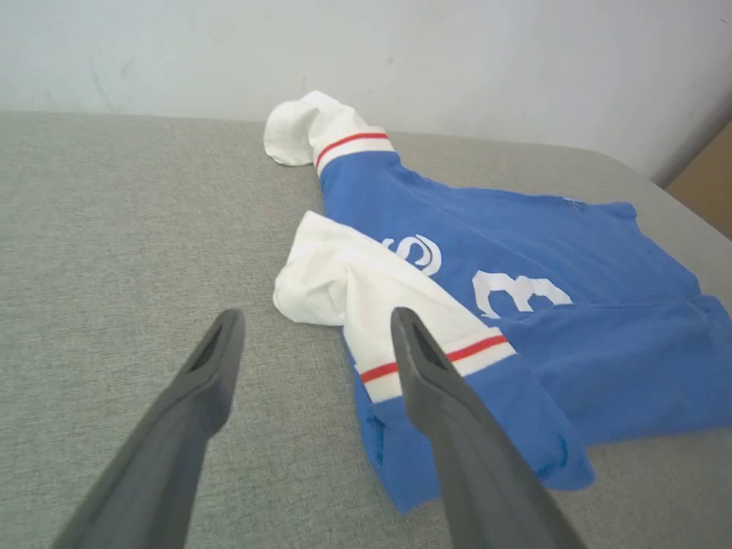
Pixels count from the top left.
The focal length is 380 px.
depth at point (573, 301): 0.293 meters
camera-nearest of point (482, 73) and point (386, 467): point (386, 467)
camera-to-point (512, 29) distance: 0.587 meters
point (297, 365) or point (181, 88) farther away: point (181, 88)
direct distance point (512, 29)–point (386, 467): 0.664 meters
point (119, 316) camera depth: 0.187 meters
